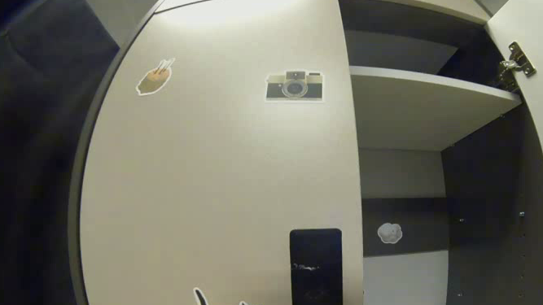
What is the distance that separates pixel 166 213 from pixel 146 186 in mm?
32

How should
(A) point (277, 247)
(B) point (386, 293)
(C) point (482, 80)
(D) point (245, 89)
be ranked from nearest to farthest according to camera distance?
1. (A) point (277, 247)
2. (D) point (245, 89)
3. (C) point (482, 80)
4. (B) point (386, 293)

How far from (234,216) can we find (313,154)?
0.247 feet

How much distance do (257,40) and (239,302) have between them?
25.8cm

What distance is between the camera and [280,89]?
20.9 cm

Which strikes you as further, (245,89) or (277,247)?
(245,89)

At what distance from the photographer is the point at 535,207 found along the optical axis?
182 mm

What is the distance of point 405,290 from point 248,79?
489 millimetres

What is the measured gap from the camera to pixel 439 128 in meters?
0.375

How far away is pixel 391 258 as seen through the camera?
1.355 ft

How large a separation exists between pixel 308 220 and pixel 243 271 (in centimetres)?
6.1

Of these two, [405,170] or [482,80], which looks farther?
[405,170]

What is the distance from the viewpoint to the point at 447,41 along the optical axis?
351 millimetres

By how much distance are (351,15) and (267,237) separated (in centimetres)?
38.3

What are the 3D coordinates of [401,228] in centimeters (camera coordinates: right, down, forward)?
(24.7, 15.9, 43.0)

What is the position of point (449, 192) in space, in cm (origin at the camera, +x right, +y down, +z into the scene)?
(34.7, 7.3, 42.0)

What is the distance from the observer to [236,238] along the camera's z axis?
169 millimetres

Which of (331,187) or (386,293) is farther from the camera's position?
(386,293)

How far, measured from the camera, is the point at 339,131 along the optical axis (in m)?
0.189

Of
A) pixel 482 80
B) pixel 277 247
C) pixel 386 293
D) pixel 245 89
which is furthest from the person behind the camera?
pixel 386 293

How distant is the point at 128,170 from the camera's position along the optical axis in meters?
0.200

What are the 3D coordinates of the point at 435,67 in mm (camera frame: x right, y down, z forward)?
(328, -229, 452)

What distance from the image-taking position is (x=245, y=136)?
196 mm
